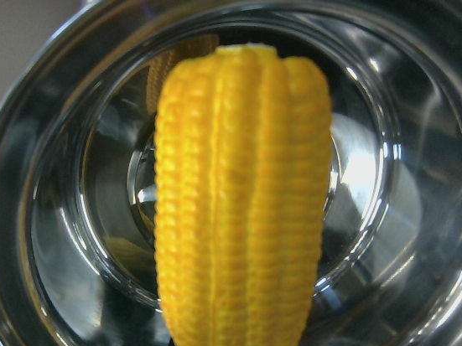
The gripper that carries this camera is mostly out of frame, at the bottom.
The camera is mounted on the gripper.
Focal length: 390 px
What's the distance from my viewpoint to the corn at (242,131) in centimetres?
8.9cm
